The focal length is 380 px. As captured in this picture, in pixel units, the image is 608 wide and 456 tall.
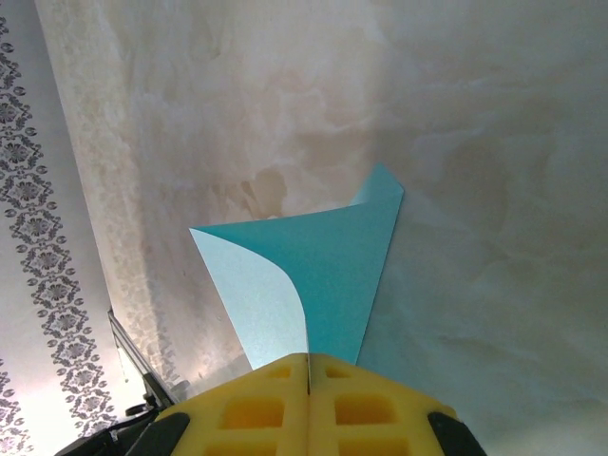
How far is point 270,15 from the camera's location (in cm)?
15.1

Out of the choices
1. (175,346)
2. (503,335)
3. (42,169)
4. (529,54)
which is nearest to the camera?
(529,54)

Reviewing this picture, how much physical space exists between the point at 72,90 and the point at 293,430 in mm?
540

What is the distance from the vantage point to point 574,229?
0.290 feet

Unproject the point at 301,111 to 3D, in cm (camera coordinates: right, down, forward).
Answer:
(-0.1, -4.9, 15.1)

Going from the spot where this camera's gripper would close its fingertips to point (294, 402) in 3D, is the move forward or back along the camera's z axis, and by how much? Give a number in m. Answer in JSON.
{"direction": "back", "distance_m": 0.026}

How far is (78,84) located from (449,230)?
47.8 centimetres

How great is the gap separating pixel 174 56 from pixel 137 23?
0.060 meters

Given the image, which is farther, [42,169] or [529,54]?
[42,169]

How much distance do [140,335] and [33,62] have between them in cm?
44.4

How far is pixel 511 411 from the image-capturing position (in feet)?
0.370

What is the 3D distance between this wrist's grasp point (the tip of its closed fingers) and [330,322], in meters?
0.038

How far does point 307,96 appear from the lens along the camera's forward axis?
0.481ft

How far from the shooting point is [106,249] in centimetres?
54.7

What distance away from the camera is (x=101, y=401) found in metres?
0.719

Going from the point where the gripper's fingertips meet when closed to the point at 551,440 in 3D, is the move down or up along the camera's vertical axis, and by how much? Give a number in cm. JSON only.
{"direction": "down", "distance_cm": 2.4}

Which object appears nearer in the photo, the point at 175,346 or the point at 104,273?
the point at 175,346

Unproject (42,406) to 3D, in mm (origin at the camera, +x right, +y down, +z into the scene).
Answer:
(-464, 309, 655)

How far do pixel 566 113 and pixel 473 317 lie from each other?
0.204 ft

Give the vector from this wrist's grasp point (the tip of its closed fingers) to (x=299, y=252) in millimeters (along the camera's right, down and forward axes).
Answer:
(-2, -29, 26)

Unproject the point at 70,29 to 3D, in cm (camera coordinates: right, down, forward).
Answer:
(-25.2, -21.8, 39.8)

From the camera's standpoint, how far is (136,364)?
1.994ft

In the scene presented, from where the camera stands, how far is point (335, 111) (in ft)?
0.451

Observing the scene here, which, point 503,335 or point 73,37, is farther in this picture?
point 73,37

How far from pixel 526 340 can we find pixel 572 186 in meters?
0.045

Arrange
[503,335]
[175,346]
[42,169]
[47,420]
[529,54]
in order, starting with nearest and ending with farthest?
[529,54] < [503,335] < [175,346] < [42,169] < [47,420]

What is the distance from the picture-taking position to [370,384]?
7.4 centimetres
